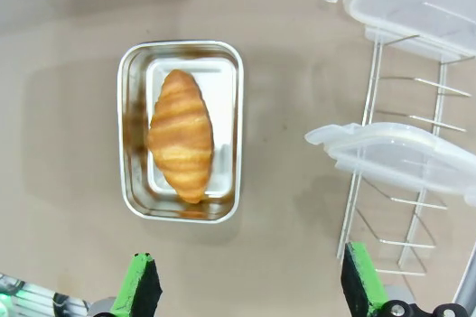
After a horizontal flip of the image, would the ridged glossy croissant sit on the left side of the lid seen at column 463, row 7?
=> no
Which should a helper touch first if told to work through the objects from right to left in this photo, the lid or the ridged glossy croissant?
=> the lid
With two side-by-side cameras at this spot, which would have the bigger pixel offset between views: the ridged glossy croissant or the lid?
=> the lid
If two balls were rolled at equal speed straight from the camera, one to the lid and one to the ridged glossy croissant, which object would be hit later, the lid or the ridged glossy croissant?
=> the ridged glossy croissant
